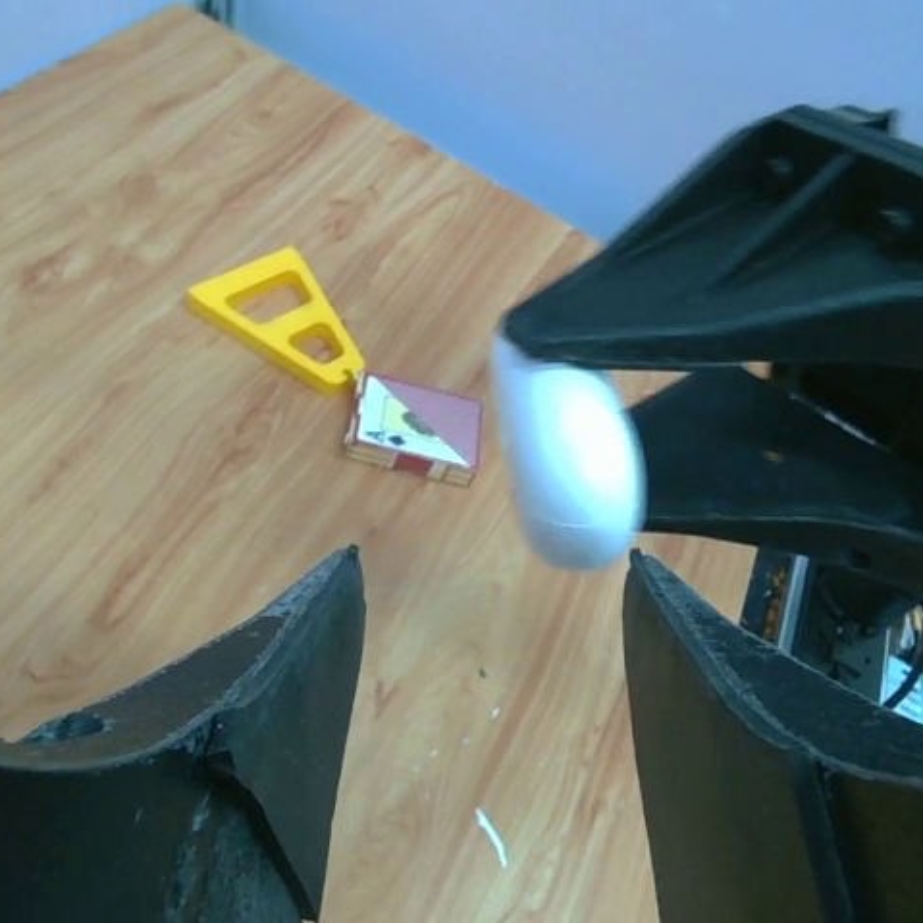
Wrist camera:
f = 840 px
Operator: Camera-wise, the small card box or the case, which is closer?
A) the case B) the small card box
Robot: A) the case
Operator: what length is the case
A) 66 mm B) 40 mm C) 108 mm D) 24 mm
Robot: B) 40 mm
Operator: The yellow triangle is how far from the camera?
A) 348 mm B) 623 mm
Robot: B) 623 mm
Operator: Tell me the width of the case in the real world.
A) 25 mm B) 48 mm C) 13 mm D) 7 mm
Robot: A) 25 mm
